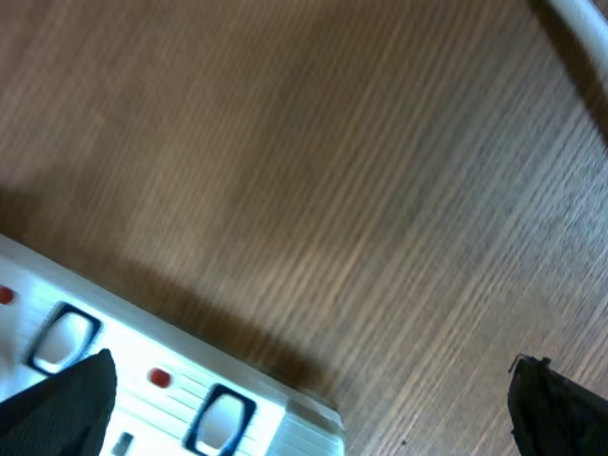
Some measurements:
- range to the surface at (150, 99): 14 centimeters.
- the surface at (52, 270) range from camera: 14 centimeters.
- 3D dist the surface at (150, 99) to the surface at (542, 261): 15 centimeters.
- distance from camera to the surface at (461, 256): 14 centimeters.
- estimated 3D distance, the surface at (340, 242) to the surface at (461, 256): 4 centimeters.
